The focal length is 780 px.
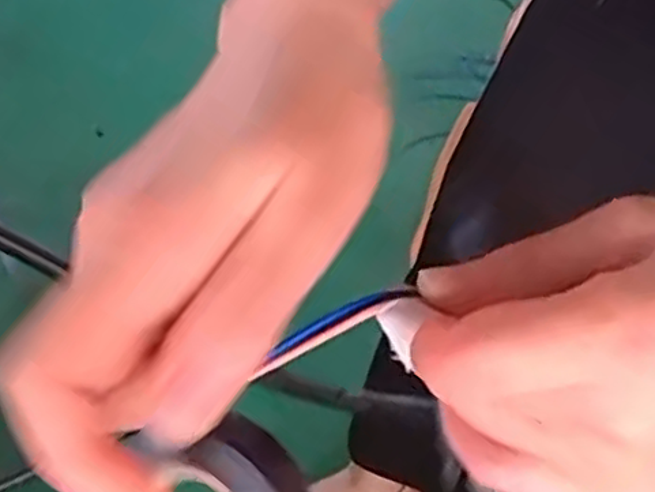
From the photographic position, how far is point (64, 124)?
212.8cm

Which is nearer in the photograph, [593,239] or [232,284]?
[232,284]

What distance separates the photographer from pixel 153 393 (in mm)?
172

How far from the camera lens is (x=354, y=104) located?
207 millimetres

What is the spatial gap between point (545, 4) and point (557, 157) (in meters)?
0.11

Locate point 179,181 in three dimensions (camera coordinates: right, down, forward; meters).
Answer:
(-0.036, -0.016, 0.186)

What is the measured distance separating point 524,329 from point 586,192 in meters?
0.40

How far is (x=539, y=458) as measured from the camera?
0.761ft

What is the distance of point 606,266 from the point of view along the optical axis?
0.22 meters

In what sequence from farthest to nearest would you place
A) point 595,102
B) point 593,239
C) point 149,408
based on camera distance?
1. point 595,102
2. point 593,239
3. point 149,408

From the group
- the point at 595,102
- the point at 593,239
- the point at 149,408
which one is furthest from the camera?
the point at 595,102

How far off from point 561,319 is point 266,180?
7.7 centimetres

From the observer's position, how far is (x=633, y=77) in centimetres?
56.4

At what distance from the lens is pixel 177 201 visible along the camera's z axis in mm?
181

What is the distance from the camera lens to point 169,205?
0.18 meters

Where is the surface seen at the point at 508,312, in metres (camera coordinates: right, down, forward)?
(0.043, 0.016, 0.202)

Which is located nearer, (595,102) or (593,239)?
(593,239)

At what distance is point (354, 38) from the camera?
222mm

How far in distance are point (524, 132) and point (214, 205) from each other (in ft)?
1.44

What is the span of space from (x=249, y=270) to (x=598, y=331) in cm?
8.1

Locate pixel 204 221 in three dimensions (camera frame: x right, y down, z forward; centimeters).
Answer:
(-2.9, -0.6, 18.1)

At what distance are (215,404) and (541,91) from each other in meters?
0.47
